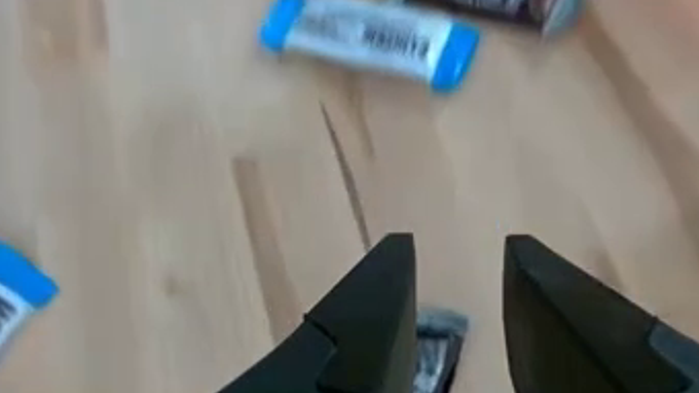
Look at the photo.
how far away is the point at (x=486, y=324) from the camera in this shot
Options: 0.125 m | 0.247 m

0.247 m

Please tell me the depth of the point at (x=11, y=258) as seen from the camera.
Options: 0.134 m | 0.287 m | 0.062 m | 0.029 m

0.287 m

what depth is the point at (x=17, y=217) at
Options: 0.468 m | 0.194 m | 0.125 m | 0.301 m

0.301 m

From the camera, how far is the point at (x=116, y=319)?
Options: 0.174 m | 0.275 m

0.275 m

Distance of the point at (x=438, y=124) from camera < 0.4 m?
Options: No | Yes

Yes

